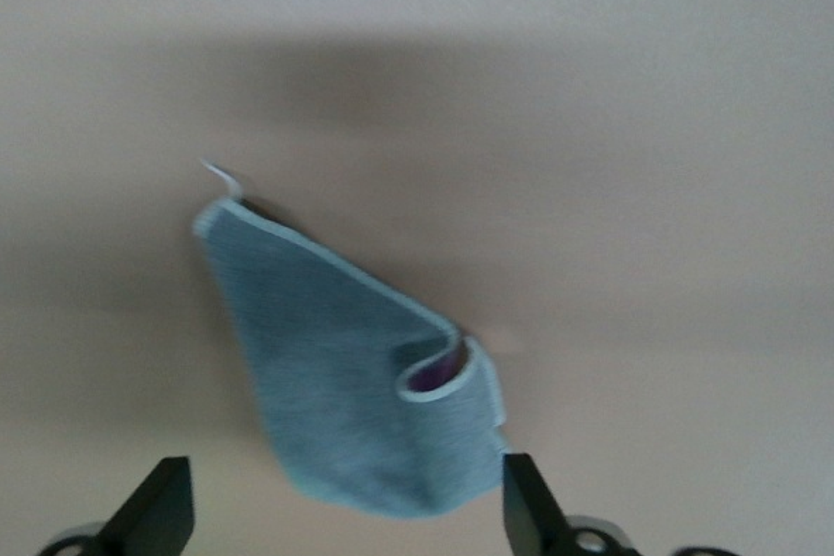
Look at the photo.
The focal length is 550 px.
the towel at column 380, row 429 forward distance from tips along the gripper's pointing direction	13.6 cm.
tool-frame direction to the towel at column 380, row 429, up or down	Down.
